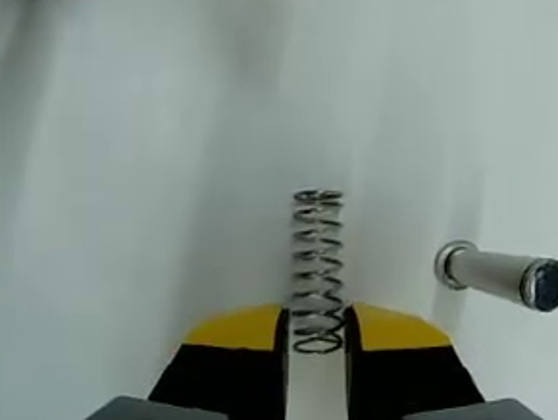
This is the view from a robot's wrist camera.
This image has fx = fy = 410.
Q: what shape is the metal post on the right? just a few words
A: a cylinder with a flanged end
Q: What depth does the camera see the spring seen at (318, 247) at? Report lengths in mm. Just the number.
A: 129
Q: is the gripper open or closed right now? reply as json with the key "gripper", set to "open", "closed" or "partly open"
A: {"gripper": "partly open"}
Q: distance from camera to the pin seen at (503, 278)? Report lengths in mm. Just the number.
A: 86
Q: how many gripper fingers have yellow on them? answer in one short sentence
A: there are two fingers with yellow on them.
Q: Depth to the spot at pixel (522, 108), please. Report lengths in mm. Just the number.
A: 127
